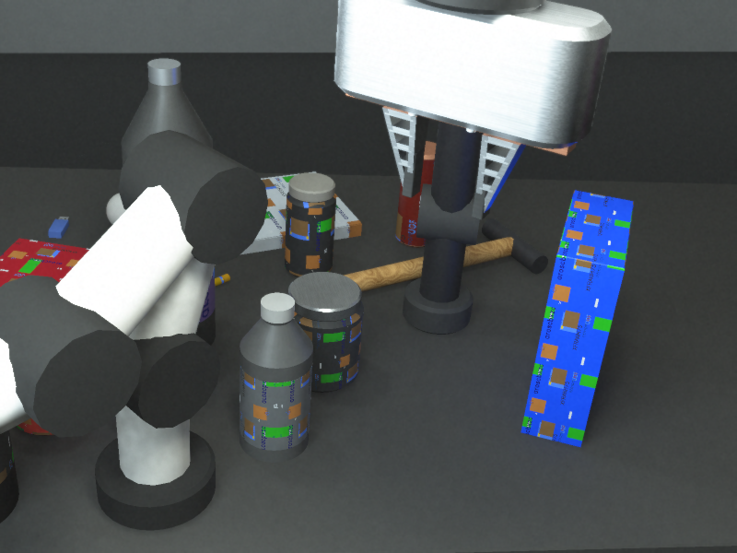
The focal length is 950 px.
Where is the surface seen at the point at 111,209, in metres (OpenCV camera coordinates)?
(-0.329, -0.086, 1.215)

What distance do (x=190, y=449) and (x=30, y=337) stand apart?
0.280m

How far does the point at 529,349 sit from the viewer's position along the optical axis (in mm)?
1076

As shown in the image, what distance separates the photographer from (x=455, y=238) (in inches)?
40.67

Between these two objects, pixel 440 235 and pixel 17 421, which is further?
pixel 440 235

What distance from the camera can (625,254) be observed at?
853mm

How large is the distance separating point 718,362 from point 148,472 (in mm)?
653

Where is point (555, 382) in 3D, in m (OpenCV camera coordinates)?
(0.180, 0.101, 0.909)

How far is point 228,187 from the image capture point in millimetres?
697

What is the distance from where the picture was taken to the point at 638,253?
1290mm

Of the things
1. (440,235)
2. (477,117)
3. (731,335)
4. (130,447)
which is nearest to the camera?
(477,117)

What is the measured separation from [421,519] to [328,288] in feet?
0.825

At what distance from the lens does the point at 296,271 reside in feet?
3.815

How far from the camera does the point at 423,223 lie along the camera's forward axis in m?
1.025

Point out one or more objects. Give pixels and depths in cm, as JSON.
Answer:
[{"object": "bottle", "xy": [275, 383], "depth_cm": 84.0}, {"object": "hammer", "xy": [474, 255], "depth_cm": 121.3}, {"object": "jar", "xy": [310, 224], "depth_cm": 112.5}]

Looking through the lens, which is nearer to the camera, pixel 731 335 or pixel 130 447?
pixel 130 447

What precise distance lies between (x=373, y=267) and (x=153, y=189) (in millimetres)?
537

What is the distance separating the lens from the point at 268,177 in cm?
141.0
